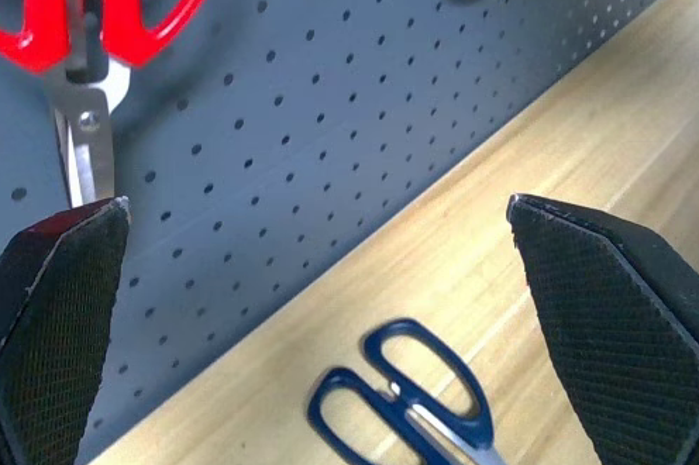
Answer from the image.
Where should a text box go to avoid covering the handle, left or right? Left
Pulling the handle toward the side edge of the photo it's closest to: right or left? Right
